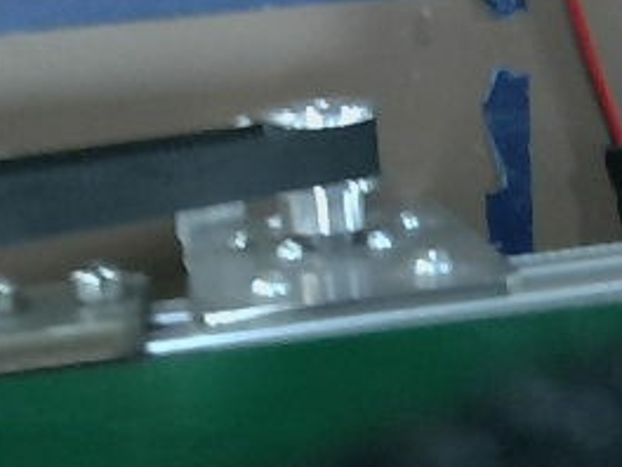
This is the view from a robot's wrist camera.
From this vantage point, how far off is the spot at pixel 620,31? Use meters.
Maybe 0.224 meters.
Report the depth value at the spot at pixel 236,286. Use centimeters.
16.6 centimeters, roughly.
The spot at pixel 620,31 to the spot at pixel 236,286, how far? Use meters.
Straight line: 0.107 meters.
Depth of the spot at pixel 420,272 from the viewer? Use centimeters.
The depth is 16.6 centimeters.
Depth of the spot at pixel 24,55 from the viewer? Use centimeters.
21.2 centimeters, roughly.
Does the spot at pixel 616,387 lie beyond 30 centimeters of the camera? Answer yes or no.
No
